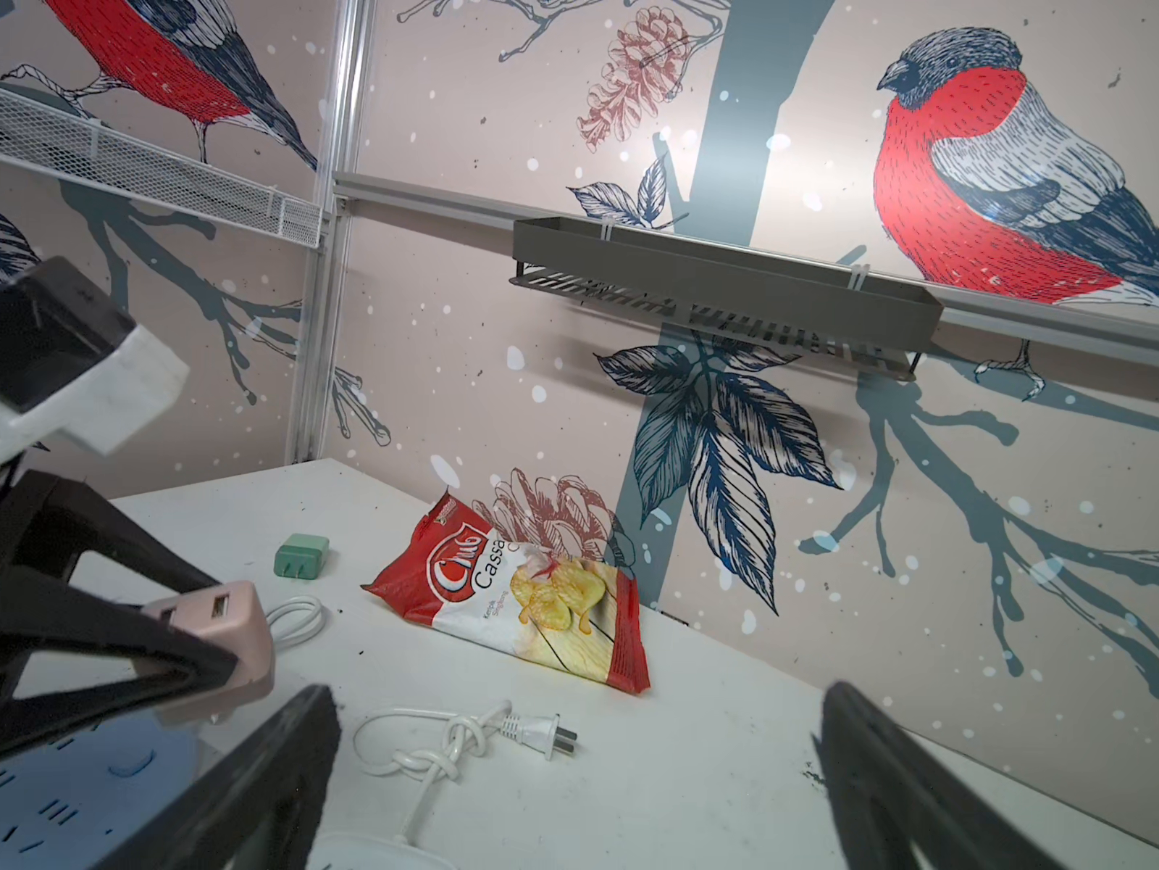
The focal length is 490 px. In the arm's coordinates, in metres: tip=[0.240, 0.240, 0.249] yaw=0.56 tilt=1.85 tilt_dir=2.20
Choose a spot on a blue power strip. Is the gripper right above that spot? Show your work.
Blue power strip: at (51, 808)
Spot straight below the gripper: below the picture
Error right in the picture ≈ -0.218 m
Error up in the picture ≈ 0.127 m
Picture right, in the arm's axes = (cos(yaw), sin(yaw)) = (cos(0.56), sin(0.56)) = (0.847, 0.531)
Picture up, in the arm's axes = (-sin(yaw), cos(yaw)) = (-0.531, 0.847)
Move = error right × picture right + error up × picture up = -0.218 × (0.847, 0.531) + 0.127 × (-0.531, 0.847) = (-0.252, -0.008) m
New position = tip + move = (0.240, 0.240) + (-0.252, -0.008) = (-0.012, 0.232) m
Distance to move = √((-0.252)² + (-0.008)²) = 0.252 m
Lined up (within 0.02 m)? 0.252 ≥ 0.02, so no
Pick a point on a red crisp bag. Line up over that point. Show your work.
Red crisp bag: at (471, 584)
Spot straight below the gripper: below the picture
Error right in the picture ≈ -0.061 m
Error up in the picture ≈ 0.389 m
Picture right, in the arm's axes = (cos(yaw), sin(yaw)) = (cos(0.56), sin(0.56)) = (0.847, 0.531)
Picture up, in the arm's axes = (-sin(yaw), cos(yaw)) = (-0.531, 0.847)
Move = error right × picture right + error up × picture up = -0.061 × (0.847, 0.531) + 0.389 × (-0.531, 0.847) = (-0.258, 0.297) m
New position = tip + move = (0.240, 0.240) + (-0.258, 0.297) = (-0.018, 0.537) m
Distance to move = √((-0.258)² + 0.297²) = 0.393 m
Lined up already (within 0.02 m)? 0.393 ≥ 0.02, so no
